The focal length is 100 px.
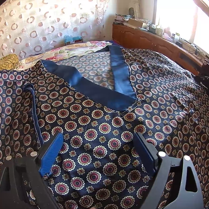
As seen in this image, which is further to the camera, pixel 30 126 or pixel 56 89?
pixel 56 89

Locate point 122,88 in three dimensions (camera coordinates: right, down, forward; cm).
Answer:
(3.0, -2.7, 16.3)

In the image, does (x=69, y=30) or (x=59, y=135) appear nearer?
(x=59, y=135)

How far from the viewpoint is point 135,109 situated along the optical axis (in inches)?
5.40

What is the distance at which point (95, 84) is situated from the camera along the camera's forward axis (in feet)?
0.537

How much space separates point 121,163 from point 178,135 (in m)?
0.096

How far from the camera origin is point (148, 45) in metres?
1.169

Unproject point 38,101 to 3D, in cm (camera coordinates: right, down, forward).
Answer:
(-10.5, -0.6, 13.4)

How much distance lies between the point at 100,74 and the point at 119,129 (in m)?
0.116

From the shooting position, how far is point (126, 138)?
4.27 inches

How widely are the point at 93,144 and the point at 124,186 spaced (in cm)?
5.9

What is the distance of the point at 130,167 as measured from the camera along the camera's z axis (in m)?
0.086

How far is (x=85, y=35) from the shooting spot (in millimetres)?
1530

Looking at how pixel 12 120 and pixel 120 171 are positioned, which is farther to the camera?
pixel 12 120

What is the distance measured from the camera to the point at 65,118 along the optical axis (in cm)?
12.0

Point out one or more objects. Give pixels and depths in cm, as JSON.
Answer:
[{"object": "patterned shirt", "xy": [100, 122], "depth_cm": 12.0}]

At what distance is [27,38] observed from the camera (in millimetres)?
1008

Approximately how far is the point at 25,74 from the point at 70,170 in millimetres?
222
